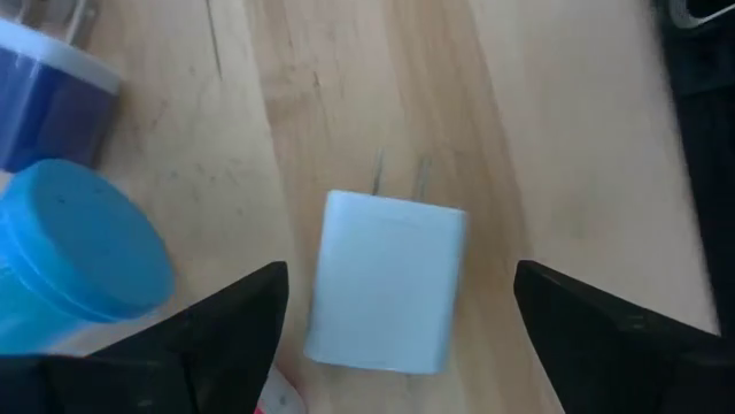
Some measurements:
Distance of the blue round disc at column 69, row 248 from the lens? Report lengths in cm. Approximately 8.0 centimeters.
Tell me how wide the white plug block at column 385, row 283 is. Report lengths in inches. Approximately 1.5 inches.
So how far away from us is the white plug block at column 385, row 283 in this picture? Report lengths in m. Approximately 0.099 meters.
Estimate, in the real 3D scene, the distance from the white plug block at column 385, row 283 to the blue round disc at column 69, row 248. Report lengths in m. Approximately 0.073 meters.
